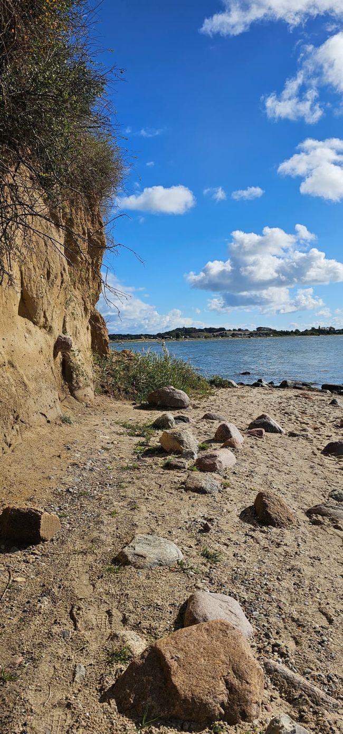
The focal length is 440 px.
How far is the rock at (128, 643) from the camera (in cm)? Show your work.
Endpoints: (113, 632), (141, 653)
Real size: about 21.9 cm
Size in pixels = sqrt((141 - 113)^2 + (653 - 632)^2) = 35 px
Distance from the camera = focal length * real size / size in pixels = 440 * 21.9 / 35 = 275.3 cm
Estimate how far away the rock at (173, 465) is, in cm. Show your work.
Endpoints: (163, 465), (187, 466)
Real size: about 33.5 cm
Size in pixels = sqrt((187 - 163)^2 + (466 - 465)^2) = 24 px
Distance from the camera = focal length * real size / size in pixels = 440 * 33.5 / 24 = 614.2 cm
